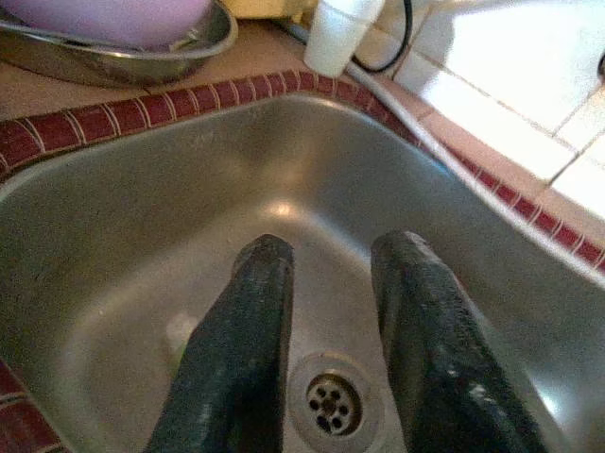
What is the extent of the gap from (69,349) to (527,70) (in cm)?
42.2

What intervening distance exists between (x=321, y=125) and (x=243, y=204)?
10.3cm

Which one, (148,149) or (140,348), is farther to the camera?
(140,348)

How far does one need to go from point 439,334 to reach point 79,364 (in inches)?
10.55

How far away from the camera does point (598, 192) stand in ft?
1.106

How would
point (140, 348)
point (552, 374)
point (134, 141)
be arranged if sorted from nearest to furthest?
point (134, 141) → point (140, 348) → point (552, 374)

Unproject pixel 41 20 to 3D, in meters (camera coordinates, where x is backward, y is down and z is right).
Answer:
(-0.182, -0.097, -0.124)

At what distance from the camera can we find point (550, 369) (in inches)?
12.70

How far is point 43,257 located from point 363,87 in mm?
280

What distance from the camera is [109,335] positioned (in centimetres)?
27.0

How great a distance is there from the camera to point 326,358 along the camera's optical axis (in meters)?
0.322

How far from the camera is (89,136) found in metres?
0.191

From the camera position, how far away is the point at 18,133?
0.551ft

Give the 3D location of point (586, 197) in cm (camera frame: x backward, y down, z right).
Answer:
(-34.3, -2.2, 25.9)

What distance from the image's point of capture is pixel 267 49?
1.064 ft

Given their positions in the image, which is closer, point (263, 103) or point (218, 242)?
point (263, 103)

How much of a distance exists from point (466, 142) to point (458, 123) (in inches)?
1.50

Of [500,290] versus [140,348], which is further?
[500,290]

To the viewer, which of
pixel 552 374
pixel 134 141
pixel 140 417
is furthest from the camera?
pixel 552 374

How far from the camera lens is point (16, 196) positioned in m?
0.167

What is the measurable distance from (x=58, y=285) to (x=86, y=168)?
0.080 metres

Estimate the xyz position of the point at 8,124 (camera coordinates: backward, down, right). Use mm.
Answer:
(-168, -43, -129)

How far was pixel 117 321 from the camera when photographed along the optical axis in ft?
0.910
